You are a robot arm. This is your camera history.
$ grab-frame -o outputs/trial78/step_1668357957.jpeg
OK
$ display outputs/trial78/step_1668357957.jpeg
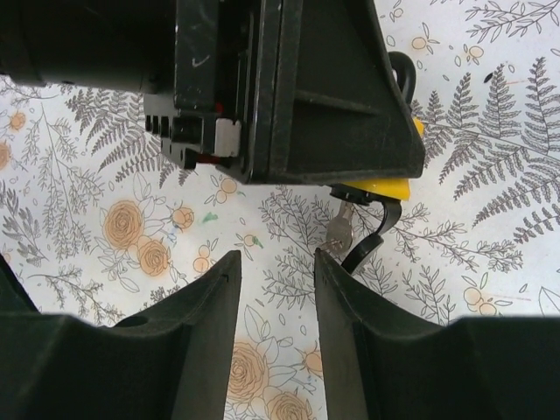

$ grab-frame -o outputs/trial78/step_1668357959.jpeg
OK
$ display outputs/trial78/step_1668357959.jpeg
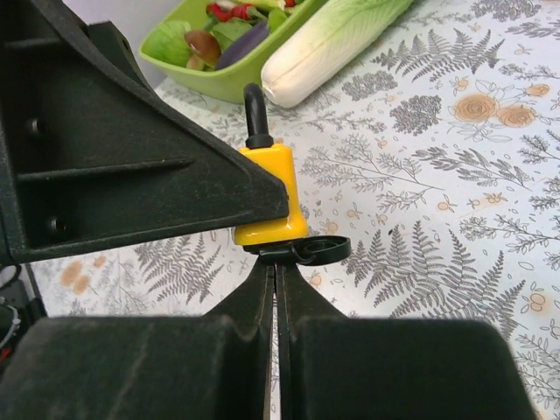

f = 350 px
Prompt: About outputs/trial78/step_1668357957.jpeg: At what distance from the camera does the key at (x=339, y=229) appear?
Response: 8.5in

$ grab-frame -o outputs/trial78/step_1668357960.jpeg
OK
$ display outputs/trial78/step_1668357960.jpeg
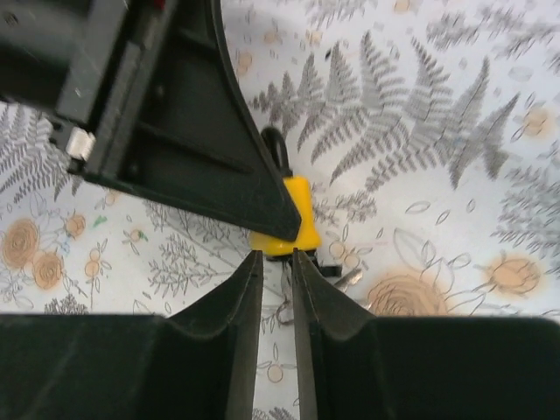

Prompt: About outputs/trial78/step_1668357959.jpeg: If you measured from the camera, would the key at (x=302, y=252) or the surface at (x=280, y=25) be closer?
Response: The key at (x=302, y=252)

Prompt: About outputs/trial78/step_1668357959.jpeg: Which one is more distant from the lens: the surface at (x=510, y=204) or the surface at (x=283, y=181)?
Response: The surface at (x=510, y=204)

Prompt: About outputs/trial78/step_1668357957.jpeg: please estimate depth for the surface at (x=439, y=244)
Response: 7.9in

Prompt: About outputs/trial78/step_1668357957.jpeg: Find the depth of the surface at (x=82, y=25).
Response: 3.2in

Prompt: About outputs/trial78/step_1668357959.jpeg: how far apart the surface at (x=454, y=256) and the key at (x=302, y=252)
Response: 8.8in

